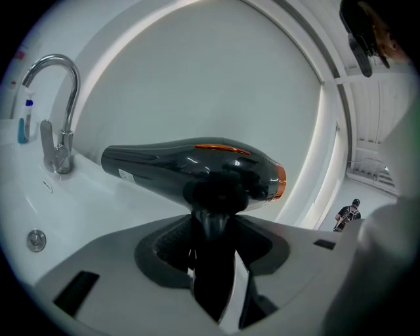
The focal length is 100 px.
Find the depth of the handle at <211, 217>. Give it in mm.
79 mm
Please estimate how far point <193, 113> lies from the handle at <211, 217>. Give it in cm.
39 cm
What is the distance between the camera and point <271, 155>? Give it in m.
0.54 m
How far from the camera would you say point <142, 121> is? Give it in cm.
31 cm
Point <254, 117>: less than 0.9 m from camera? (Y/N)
Y
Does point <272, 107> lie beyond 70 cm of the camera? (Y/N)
N
